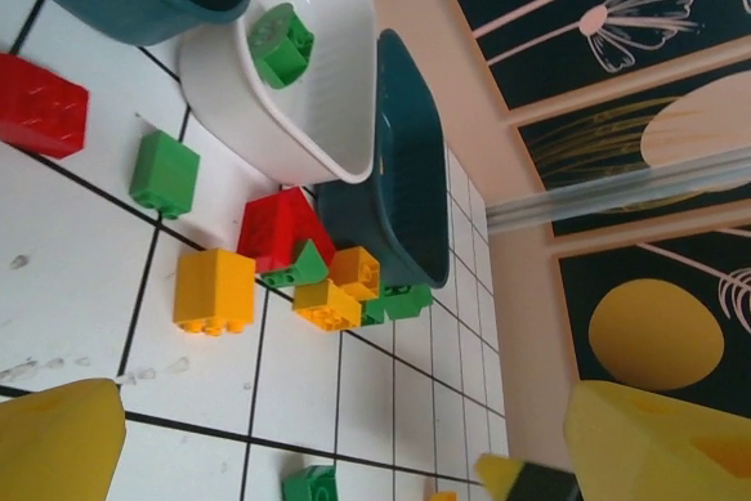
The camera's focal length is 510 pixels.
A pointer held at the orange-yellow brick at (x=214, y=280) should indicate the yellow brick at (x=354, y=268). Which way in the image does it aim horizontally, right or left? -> right
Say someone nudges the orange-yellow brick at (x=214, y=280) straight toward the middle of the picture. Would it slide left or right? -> right
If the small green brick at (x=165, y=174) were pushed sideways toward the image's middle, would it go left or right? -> right
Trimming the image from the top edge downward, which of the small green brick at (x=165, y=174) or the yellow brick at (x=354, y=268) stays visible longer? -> the yellow brick
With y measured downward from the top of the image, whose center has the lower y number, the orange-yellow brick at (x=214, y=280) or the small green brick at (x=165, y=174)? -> the small green brick
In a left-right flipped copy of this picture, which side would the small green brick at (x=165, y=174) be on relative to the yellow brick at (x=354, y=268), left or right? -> right
